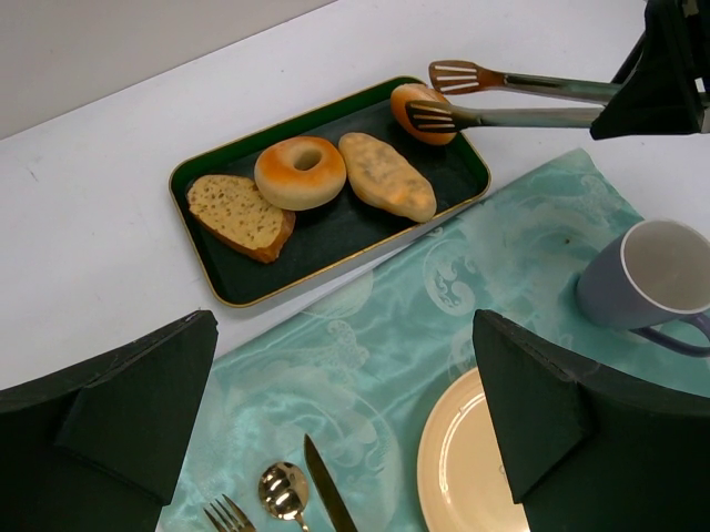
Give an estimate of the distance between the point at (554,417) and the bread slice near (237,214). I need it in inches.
Close to 15.9in.
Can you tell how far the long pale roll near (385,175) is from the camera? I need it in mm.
Estimated at 435mm.
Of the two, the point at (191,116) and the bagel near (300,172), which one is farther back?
I'd go with the point at (191,116).
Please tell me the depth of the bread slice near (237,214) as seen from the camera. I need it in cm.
Close to 44.5cm.
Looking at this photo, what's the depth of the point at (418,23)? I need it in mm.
The camera is 572mm from the point at (418,23).
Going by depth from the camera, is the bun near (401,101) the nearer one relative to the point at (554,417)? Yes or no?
no
